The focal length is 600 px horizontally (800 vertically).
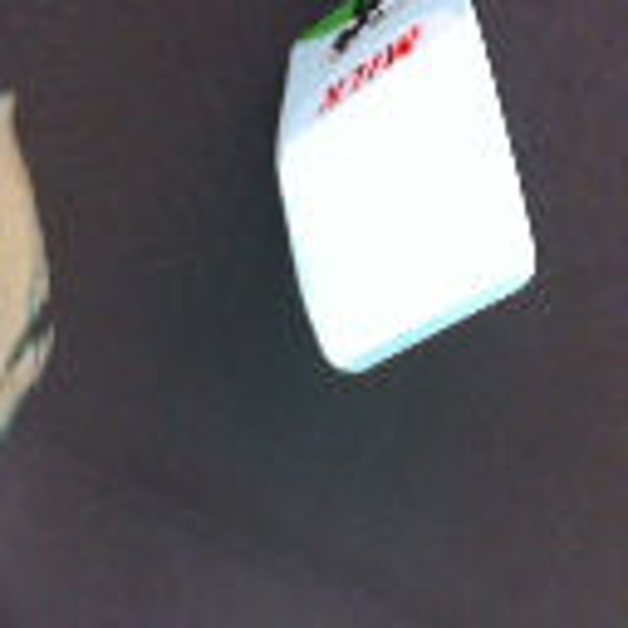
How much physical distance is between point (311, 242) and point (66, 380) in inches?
5.70

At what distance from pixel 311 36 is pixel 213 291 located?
0.09 metres

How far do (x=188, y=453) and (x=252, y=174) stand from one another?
0.11m

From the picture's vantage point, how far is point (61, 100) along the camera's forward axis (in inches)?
8.31

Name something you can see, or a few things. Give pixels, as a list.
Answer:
- whitish box (404, 198)

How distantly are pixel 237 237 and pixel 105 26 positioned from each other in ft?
0.24

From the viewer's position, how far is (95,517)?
11.39 inches

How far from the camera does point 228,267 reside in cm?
24.1

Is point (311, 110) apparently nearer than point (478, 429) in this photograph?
Yes

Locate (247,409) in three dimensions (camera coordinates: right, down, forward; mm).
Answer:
(-30, 31, 269)

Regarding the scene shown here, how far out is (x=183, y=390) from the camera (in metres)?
0.26

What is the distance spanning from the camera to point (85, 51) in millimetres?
205

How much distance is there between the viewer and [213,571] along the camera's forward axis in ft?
1.01

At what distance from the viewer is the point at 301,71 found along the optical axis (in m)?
0.19

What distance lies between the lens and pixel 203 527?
0.30 m

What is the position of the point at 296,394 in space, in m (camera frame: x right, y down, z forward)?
(-0.008, 0.026, 0.267)
